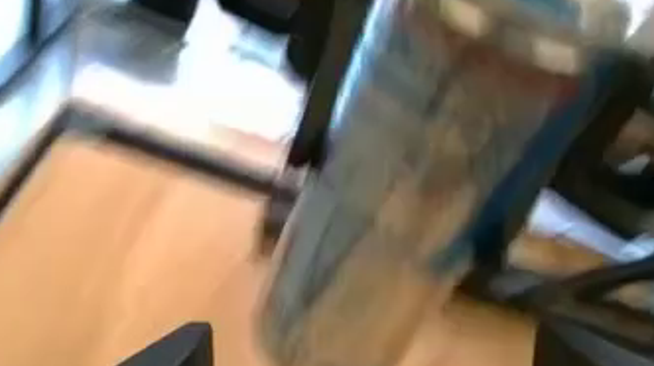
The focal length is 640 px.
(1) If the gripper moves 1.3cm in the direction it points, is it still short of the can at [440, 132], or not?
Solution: Yes
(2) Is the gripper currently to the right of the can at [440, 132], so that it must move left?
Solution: No
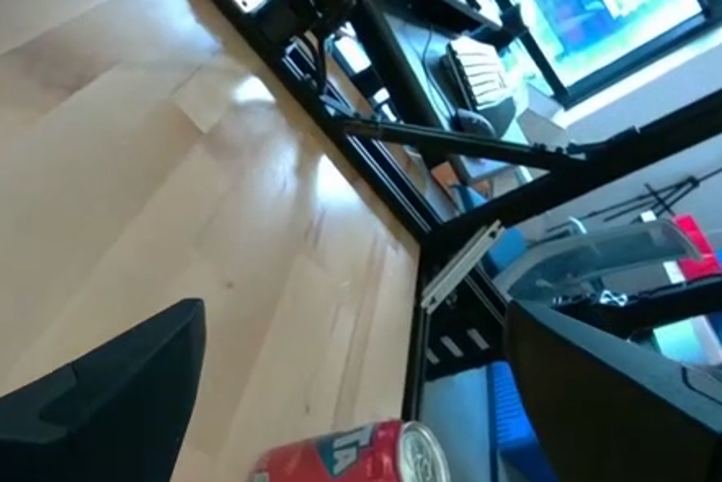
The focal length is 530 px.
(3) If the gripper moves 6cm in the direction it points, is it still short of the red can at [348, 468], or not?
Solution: Yes
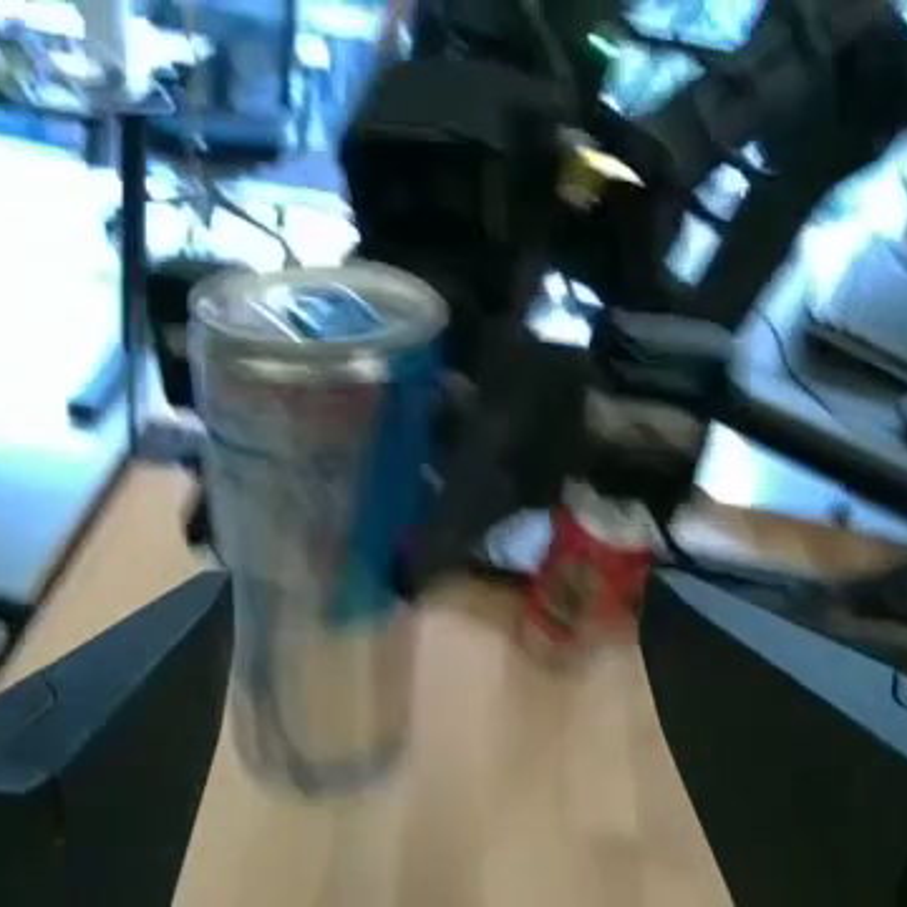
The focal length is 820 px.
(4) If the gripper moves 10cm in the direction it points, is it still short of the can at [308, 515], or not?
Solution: No
